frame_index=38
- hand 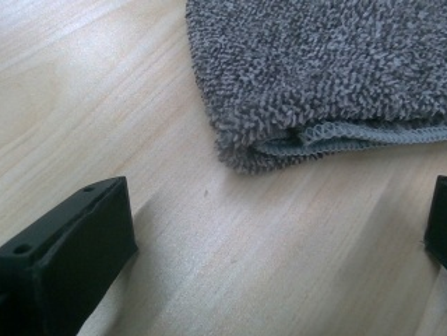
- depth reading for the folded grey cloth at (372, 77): 3.6 inches
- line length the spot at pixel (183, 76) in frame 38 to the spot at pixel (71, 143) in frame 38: 2.0 inches
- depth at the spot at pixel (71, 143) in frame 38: 4.7 inches
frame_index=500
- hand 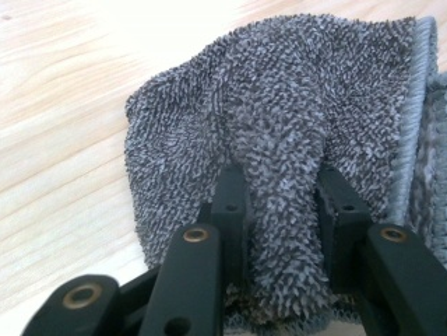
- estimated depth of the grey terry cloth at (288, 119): 3.3 inches
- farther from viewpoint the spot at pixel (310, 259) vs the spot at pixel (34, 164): the spot at pixel (34, 164)
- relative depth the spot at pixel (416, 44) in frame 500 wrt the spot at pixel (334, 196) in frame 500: 0.8 inches
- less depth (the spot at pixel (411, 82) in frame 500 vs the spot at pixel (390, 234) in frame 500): the spot at pixel (390, 234) in frame 500
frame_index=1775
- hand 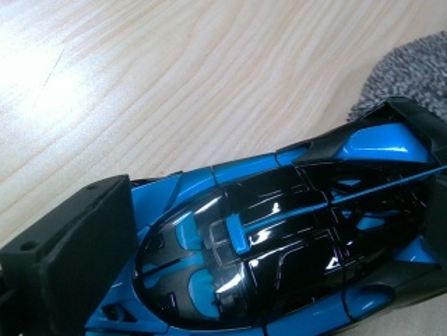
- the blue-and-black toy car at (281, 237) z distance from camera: 3.3 inches
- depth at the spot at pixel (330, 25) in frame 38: 4.2 inches
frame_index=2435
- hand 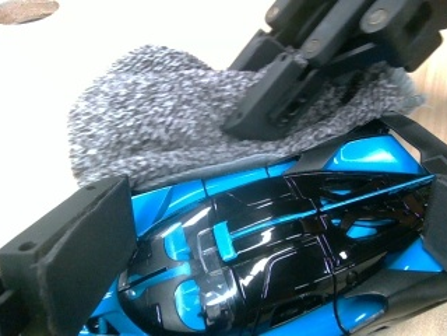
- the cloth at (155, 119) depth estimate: 4.5 inches
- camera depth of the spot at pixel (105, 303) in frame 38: 3.7 inches
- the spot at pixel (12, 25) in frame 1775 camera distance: 7.8 inches
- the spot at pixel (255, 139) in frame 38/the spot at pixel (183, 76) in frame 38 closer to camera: the spot at pixel (255, 139) in frame 38
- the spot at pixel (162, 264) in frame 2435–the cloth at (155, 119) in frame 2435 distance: 2.0 inches
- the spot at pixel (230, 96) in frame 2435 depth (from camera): 4.7 inches
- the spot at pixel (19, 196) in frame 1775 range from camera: 5.3 inches
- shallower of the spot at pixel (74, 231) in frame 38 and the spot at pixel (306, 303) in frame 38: the spot at pixel (74, 231) in frame 38
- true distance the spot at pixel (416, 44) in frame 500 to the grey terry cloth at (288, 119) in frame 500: 2.0 inches
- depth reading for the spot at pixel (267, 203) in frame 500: 3.1 inches
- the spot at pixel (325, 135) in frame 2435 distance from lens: 4.6 inches
